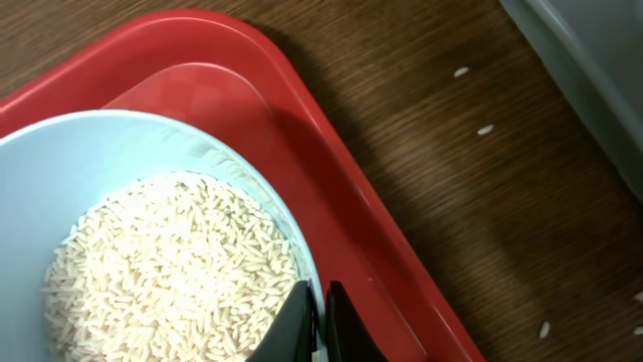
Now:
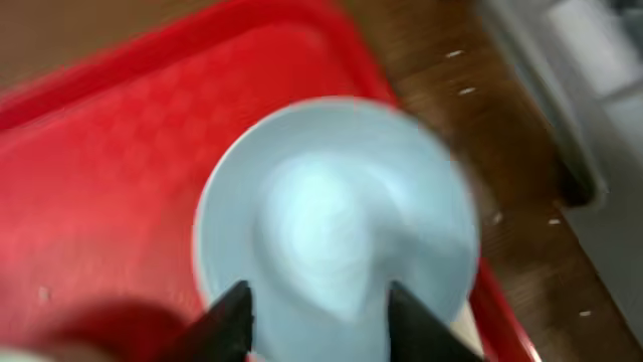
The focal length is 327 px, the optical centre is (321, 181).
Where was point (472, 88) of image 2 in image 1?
[491, 126]
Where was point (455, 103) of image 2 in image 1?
[465, 152]
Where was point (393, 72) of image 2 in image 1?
[363, 115]
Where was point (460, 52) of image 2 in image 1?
[469, 68]
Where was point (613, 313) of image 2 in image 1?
out of view
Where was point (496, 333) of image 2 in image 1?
out of view
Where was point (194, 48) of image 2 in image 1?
hidden
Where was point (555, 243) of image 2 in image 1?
out of view
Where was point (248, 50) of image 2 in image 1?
hidden
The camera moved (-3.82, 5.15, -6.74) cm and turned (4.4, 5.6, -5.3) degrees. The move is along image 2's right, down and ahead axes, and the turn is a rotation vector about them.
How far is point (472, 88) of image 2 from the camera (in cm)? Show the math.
Same point in image 1: (491, 126)
Lens distortion: small
With the camera's turn undone = (491, 126) rotated by (-4.4, -5.6, 5.3) degrees = (454, 167)
Parallax in y = 167 − 88 = 79 px
Pixels from centre = 167 − 181 = -14 px
Depth = (focal length × move down − pixels from centre × move ahead) ÷ parallax = (327 × 5.15 − (-14) × (-6.74)) ÷ 79 = (1684.05 − 94.36) ÷ 79 = 1589.69 ÷ 79 = 20.1 cm
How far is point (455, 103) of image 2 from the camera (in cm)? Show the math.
Same point in image 1: (465, 152)
Lens distortion: small
With the camera's turn undone = (465, 152) rotated by (-4.4, -5.6, 5.3) degrees = (429, 189)
Parallax in y = 189 − 103 = 86 px
Pixels from centre = 189 − 181 = 8 px
Depth = (focal length × move down − pixels from centre × move ahead) ÷ parallax = (327 × 5.15 − 8 × (-6.74)) ÷ 86 = (1684.05 − (-53.92)) ÷ 86 = 1737.97 ÷ 86 = 20.2 cm
